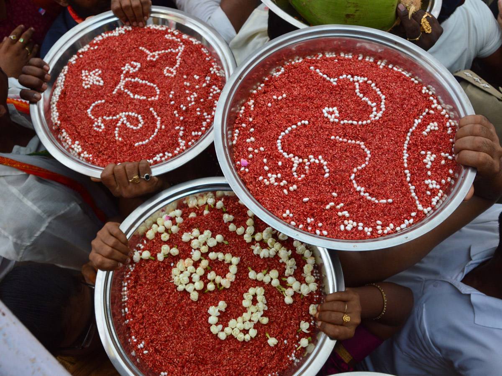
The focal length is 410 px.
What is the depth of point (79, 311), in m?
0.661
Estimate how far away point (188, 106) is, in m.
0.703
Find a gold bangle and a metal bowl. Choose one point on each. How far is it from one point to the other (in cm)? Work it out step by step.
Gold bangle: pixel (384, 300), depth ≈ 66.5 cm
Metal bowl: pixel (339, 45), depth ≈ 64.6 cm
Gap across the image ≈ 41.8 cm
Depth gap = 66.5 - 64.6 = 1.9 cm
Total distance = √(gap across the image² + depth gap²) = √(41.8² + 1.9²) = 41.8 cm
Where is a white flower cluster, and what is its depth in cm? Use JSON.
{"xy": [243, 319], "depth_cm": 59.8}
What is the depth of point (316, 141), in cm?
57.8
